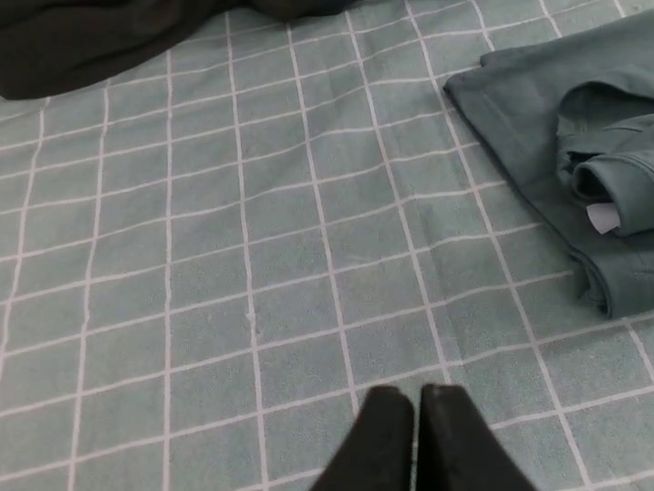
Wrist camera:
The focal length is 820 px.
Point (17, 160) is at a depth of 60cm.
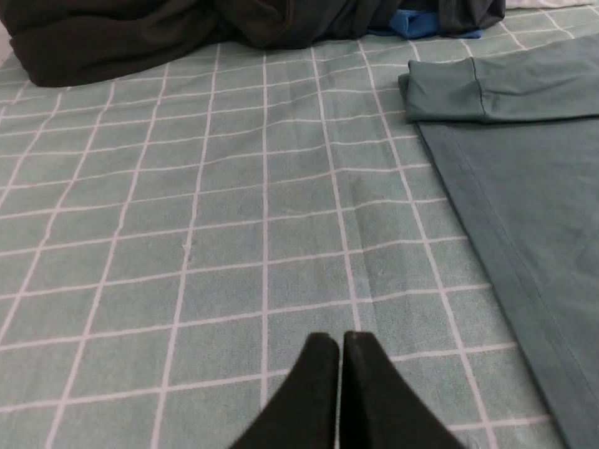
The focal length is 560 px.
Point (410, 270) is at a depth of 31cm.
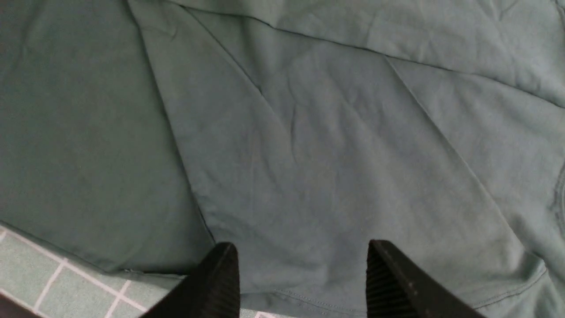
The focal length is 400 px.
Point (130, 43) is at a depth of 31cm.
